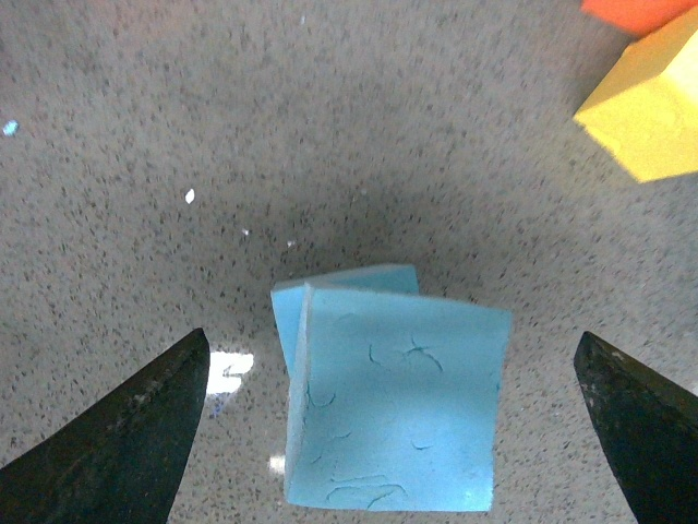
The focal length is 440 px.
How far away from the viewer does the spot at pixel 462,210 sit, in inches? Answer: 9.7
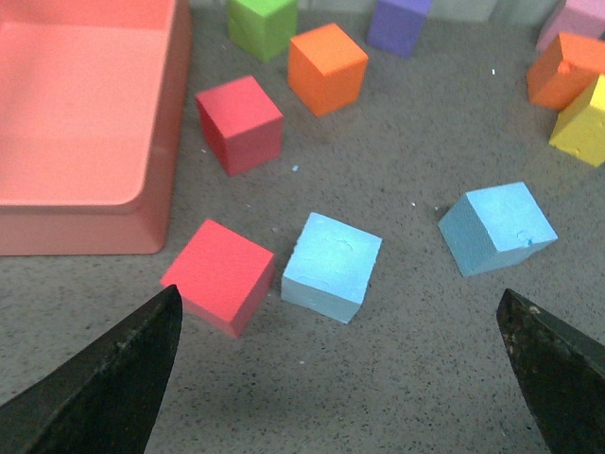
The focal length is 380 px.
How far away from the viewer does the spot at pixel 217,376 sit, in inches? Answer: 11.4
